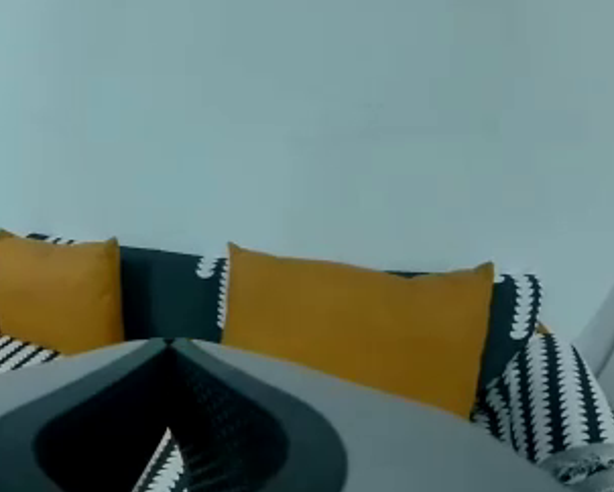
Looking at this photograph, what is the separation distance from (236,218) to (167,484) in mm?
589

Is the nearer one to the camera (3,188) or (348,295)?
(348,295)

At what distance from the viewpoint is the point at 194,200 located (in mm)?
717

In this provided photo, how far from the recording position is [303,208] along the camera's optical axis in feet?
2.31

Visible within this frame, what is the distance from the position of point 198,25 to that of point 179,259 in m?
0.58

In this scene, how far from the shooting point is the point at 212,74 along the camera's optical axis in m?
0.59

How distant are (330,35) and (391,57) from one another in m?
0.13

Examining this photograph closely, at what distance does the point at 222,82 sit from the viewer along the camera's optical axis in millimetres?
598

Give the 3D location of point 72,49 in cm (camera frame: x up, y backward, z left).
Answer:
(54.4, -55.4, 59.3)

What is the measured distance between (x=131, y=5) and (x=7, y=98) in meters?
0.60

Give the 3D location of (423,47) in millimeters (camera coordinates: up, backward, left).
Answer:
(363, -557, -253)

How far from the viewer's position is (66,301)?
0.61 m

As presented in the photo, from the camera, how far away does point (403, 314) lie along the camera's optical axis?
57.2 cm

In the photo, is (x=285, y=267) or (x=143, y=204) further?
(x=143, y=204)

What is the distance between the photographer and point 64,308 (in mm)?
611

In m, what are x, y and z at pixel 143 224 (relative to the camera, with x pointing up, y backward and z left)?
(0.052, -0.761, 0.443)

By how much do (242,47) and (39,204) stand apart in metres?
0.87

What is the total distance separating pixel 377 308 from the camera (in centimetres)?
58.0

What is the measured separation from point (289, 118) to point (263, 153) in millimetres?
95

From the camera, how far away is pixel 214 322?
745 mm

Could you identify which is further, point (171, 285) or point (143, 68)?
point (171, 285)
